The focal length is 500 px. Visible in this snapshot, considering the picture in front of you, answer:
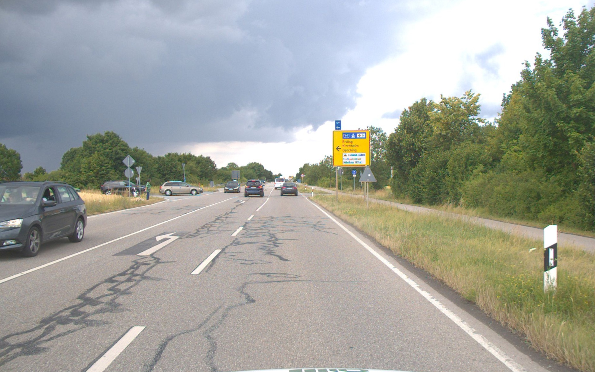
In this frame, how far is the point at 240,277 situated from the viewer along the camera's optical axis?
26.3 feet

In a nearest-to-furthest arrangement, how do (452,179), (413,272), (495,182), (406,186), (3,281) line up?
(3,281)
(413,272)
(495,182)
(452,179)
(406,186)

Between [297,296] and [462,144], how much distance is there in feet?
82.9

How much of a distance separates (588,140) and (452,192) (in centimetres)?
1081

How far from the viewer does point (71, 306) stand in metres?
5.99

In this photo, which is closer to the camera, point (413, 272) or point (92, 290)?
point (92, 290)

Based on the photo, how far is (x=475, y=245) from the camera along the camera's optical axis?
1081 cm

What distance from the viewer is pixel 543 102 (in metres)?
20.0

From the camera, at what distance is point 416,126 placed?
42.2 meters

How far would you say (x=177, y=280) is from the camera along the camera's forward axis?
7732mm

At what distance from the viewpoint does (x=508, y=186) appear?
23113mm

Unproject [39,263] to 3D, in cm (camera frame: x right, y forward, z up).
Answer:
(-487, 929, -143)

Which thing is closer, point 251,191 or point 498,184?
point 498,184

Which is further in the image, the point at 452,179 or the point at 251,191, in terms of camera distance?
the point at 251,191

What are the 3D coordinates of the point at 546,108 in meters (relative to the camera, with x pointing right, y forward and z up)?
(9.79, 20.04, 2.85)

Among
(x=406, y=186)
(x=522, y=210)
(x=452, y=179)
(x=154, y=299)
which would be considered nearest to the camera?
(x=154, y=299)

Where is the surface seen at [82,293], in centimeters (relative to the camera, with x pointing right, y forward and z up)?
(-295, 673, -141)

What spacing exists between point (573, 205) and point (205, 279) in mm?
15689

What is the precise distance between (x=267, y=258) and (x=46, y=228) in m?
4.89

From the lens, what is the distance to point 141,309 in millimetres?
5942

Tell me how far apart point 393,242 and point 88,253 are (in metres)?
6.68

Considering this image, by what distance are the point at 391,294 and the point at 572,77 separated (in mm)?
16365

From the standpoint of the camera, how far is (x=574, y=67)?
20.4m
